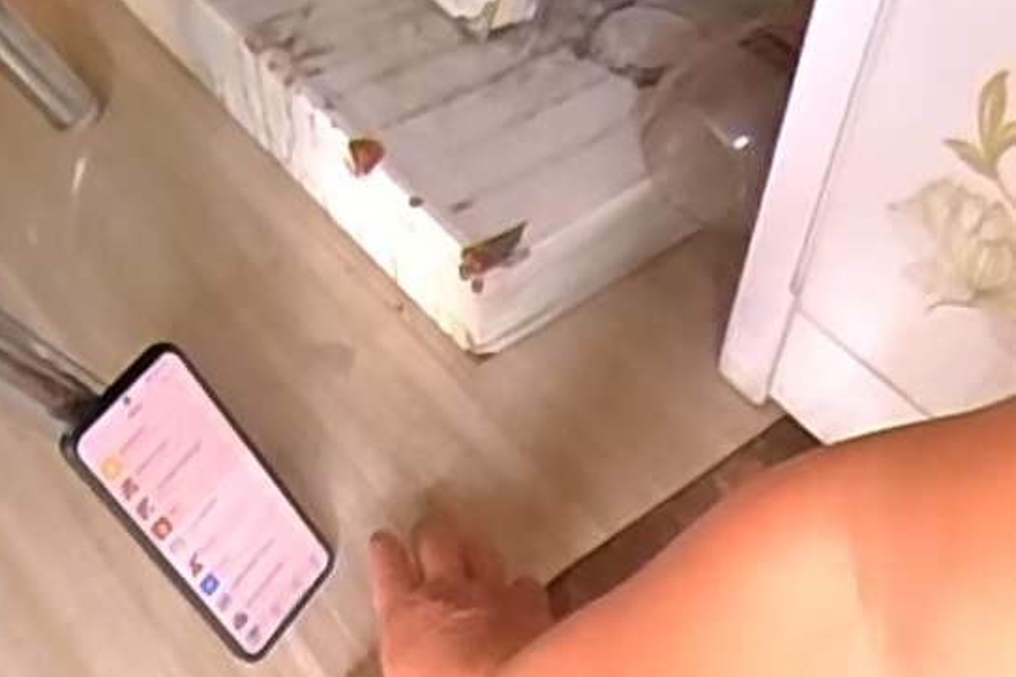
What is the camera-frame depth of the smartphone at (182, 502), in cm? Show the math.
Opposite edges: (108, 387), (300, 613)
Physical span parallel to the image plane ≈ 15.1 cm
Apparent span = √((300 - 108)² + (613 - 387)²) = 297 px
Focal length ≈ 1250 px
Depth = focal length · physical span / apparent span = 1250 · 15.1 / 297 = 63.6 cm
